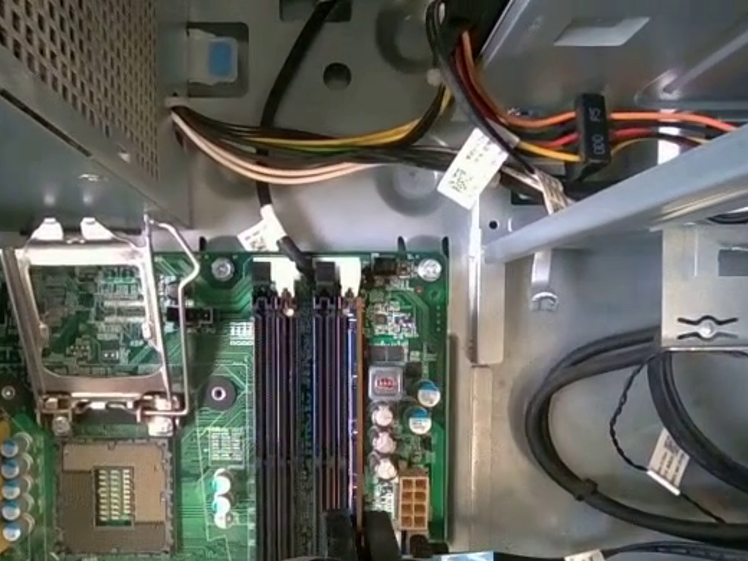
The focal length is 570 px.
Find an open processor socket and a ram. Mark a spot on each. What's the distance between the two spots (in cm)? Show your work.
Open processor socket: at (118, 496), depth: about 20.2 cm
Ram: at (357, 417), depth: about 19.0 cm
Offset across the image: about 8.9 cm
Depth offset = 20.2 - 19.0 = 1.2 cm
Straight-line distance = sqrt(offset across the image^2 + depth offset^2) = sqrt(8.9^2 + 1.2^2) = 9.0 cm
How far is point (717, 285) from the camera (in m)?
0.157
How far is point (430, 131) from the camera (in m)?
0.193
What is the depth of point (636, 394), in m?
0.214
